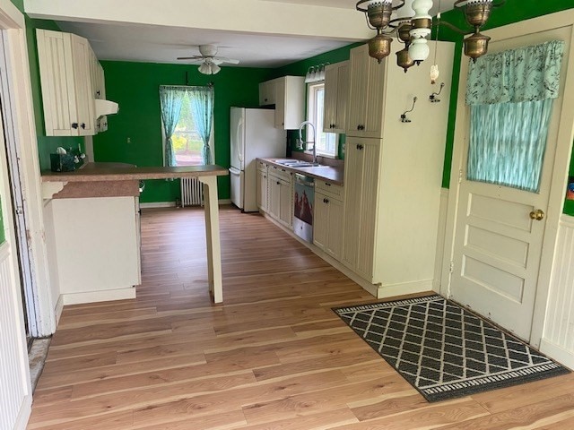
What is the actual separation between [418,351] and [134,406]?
1.79 m

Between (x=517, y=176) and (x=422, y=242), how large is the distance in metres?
1.06

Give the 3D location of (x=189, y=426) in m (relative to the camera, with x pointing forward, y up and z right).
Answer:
(2.18, -1.06, -0.49)

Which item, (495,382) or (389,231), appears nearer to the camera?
(495,382)

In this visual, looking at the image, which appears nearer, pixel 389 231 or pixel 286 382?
pixel 286 382

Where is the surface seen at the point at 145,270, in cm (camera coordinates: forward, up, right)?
(441, -56, -143)

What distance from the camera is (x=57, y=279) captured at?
11.4ft

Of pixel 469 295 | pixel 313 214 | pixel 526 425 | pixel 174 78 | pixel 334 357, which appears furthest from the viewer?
pixel 174 78

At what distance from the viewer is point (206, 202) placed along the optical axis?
3586 mm

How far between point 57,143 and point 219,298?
1994 mm

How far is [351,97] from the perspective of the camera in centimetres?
393

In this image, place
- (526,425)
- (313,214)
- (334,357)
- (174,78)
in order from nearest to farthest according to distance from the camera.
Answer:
(526,425)
(334,357)
(313,214)
(174,78)

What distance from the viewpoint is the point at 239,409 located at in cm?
232

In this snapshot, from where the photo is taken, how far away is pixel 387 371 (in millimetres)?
2691

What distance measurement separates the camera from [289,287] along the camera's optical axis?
4.02 metres

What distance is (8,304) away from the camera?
6.53ft

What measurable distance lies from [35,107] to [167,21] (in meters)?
1.12

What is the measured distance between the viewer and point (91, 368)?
8.79 feet

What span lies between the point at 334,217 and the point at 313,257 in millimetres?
679

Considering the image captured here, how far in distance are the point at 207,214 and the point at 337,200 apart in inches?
54.6

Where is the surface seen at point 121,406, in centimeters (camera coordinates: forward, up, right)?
(233, -102, -88)

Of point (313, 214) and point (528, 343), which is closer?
point (528, 343)

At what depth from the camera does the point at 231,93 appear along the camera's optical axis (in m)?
7.55
